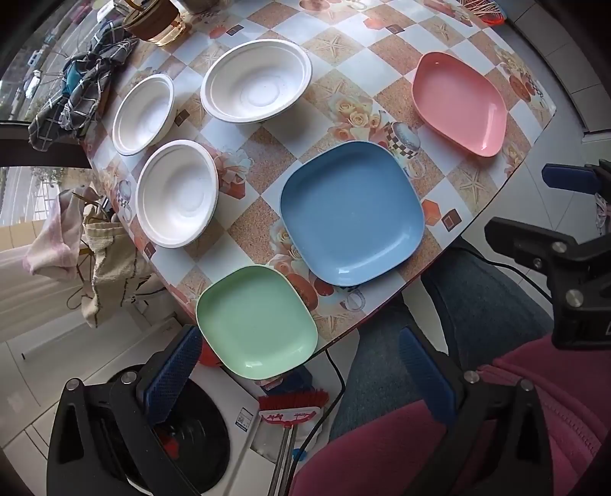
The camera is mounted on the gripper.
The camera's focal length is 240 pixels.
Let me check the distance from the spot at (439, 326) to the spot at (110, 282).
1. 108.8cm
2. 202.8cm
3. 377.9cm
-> 1. 108.8cm
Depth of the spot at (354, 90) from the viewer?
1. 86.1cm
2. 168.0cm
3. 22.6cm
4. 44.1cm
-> 3. 22.6cm
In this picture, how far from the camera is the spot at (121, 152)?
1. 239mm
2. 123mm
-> 1. 239mm
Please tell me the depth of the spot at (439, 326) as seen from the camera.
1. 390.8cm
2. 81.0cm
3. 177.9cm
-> 2. 81.0cm
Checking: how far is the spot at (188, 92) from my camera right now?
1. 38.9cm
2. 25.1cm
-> 2. 25.1cm
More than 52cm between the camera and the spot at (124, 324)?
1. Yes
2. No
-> 1. Yes
